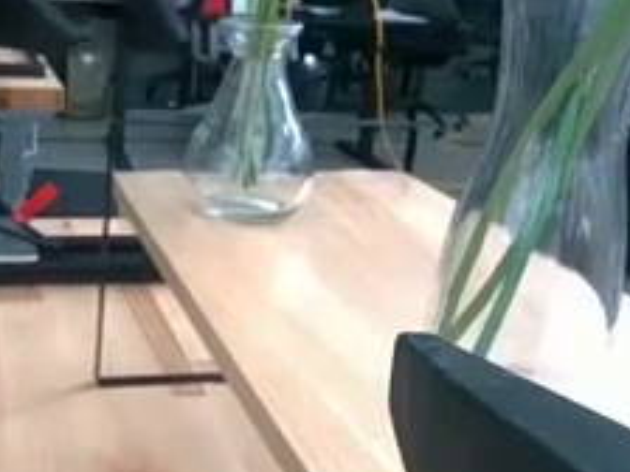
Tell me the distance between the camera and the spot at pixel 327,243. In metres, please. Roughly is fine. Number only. 0.47
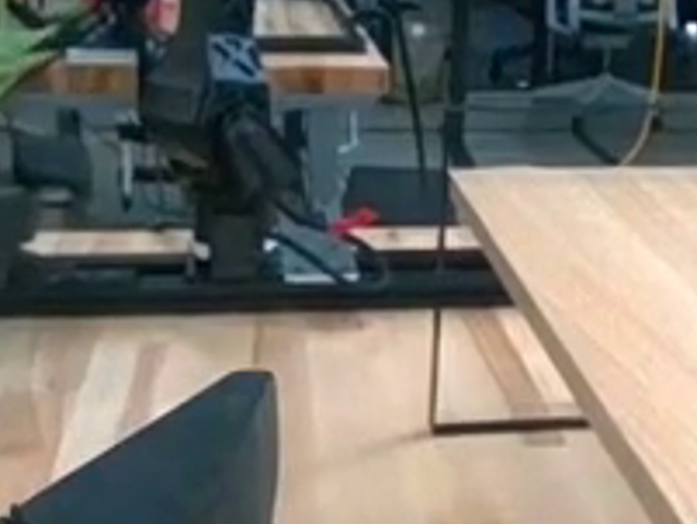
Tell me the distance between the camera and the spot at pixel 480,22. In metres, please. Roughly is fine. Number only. 4.47
